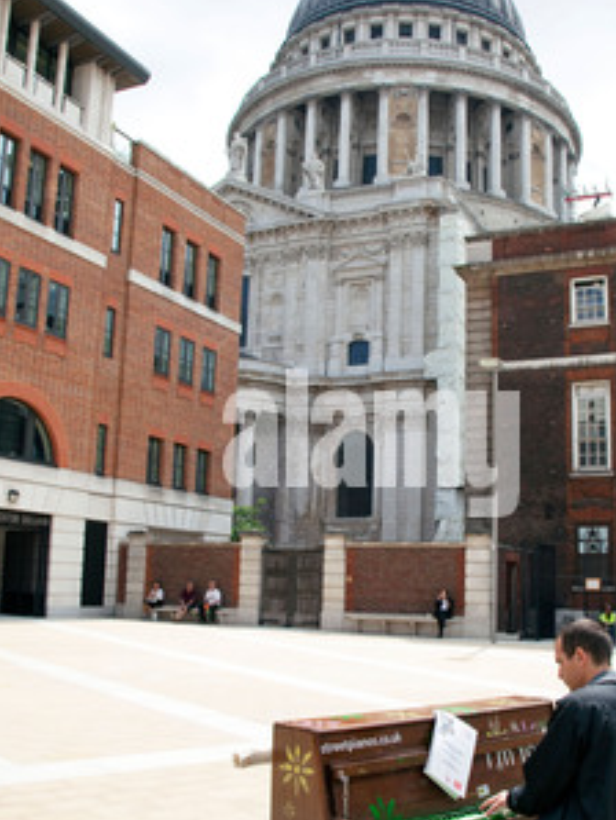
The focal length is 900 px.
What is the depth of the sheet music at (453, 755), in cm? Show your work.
Edge pixels: (458, 717), (444, 793)
Physical size ≈ 33.3 cm
Size in pixels = √((458 - 444)² + (793 - 717)²) = 77 px
Depth = focal length × physical size / size in pixels = 900 × 33.3 / 77 = 389.2 cm
